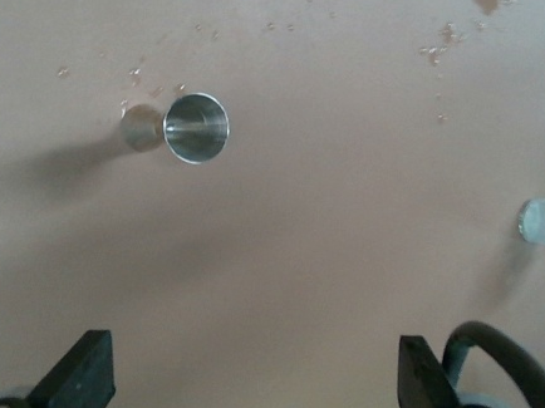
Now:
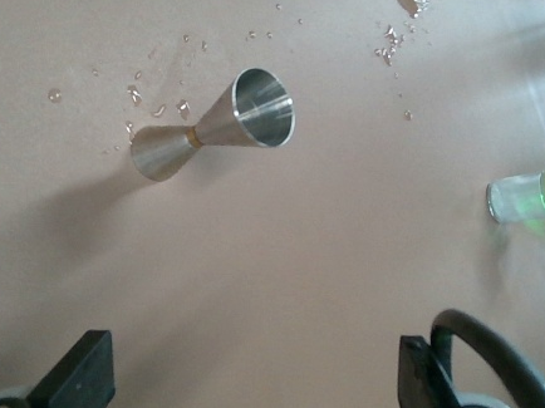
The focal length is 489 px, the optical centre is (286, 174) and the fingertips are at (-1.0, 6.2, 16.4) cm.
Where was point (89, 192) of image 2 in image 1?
[78, 154]
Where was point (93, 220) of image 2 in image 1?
[77, 176]
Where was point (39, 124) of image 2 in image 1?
[42, 96]
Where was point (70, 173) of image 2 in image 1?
[63, 136]
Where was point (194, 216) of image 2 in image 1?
[170, 185]
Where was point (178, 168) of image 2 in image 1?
[157, 146]
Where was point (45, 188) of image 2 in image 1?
[40, 147]
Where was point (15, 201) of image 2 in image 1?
[13, 154]
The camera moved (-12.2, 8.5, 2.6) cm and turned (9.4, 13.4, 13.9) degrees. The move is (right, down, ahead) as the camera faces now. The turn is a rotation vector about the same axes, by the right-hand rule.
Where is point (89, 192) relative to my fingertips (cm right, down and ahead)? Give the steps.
Same point in image 1: (78, 154)
Lens distortion: small
With the camera's turn undone = (78, 154) rotated by (-9.4, -13.4, -13.9) degrees = (-67, 312)
Disparity in x = -67 - 89 = -156 px
Pixels from centre = -67 - 286 = -353 px
Depth = (focal length × move right - pixels from centre × move ahead) / disparity = (489 × (-12.2) - (-353) × 2.6) / (-156) = (-5965.8 - (-917.8)) / (-156) = -5048 / (-156) = 32.4 cm
Right of the camera = (x - centre x) × depth / focal length = (89 - 286) × 32.4 / 489 = -13.1 cm
Down from the camera = (y - centre y) × depth / focal length = (192 - 174) × 32.4 / 489 = 1.2 cm
From the fingertips = (right, down, depth) - fingertips = (-13.1, 1.2, 32.4) - (-1.0, 6.2, 16.4) = (-12.1, -5.0, 16.0) cm
Between the fingers? no
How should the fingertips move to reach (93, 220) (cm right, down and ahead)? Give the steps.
Same point in image 1: (77, 176)
Lens distortion: small
With the camera's turn undone = (77, 176) rotated by (-9.4, -13.4, -13.9) degrees = (-64, 338)
Disparity in x = -64 - 93 = -157 px
Pixels from centre = -64 - 286 = -350 px
Depth = (focal length × move right - pixels from centre × move ahead) / disparity = (489 × (-12.2) - (-350) × 2.6) / (-157) = (-5965.8 - (-910)) / (-157) = -5055.8 / (-157) = 32.2 cm
Right of the camera = (x - centre x) × depth / focal length = (93 - 286) × 32.2 / 489 = -12.7 cm
Down from the camera = (y - centre y) × depth / focal length = (220 - 174) × 32.2 / 489 = 3.0 cm
From the fingertips = (right, down, depth) - fingertips = (-12.7, 3.0, 32.2) - (-1.0, 6.2, 16.4) = (-11.7, -3.2, 15.8) cm
Between the fingers? no
